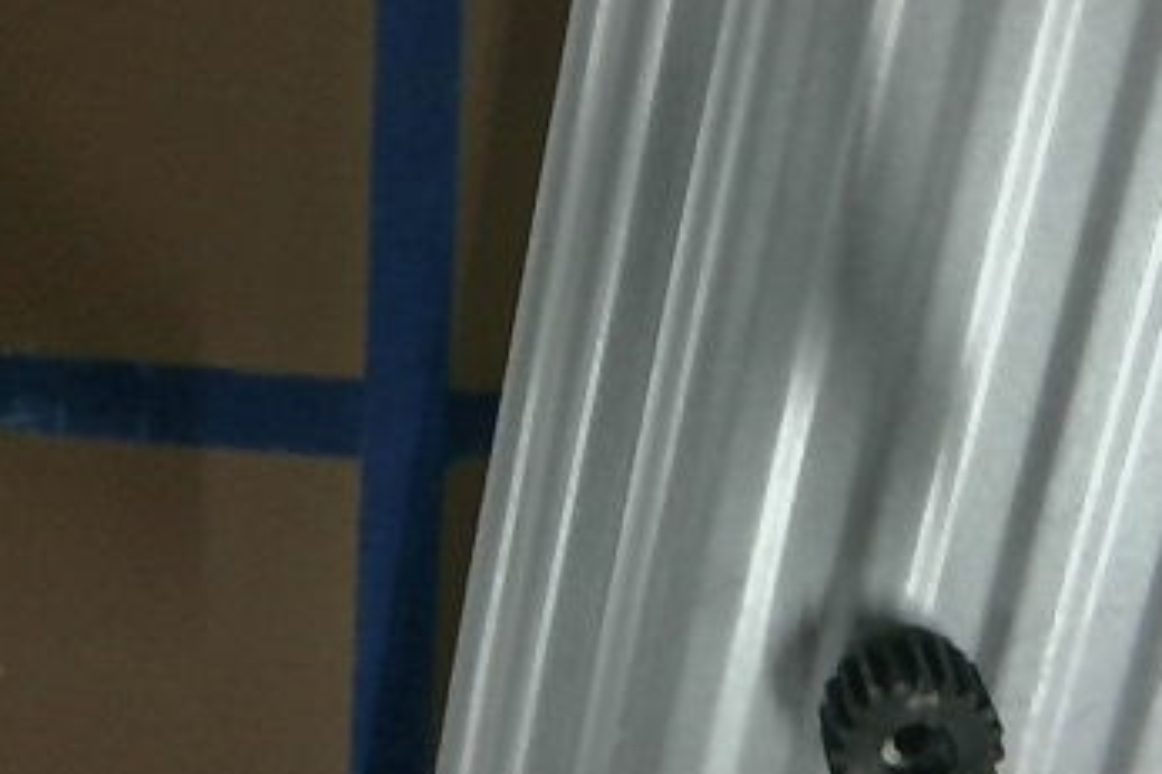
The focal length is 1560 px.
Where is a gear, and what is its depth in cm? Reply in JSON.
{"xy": [909, 712], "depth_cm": 18.3}
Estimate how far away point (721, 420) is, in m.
0.187
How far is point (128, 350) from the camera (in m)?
0.184
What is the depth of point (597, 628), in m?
0.191
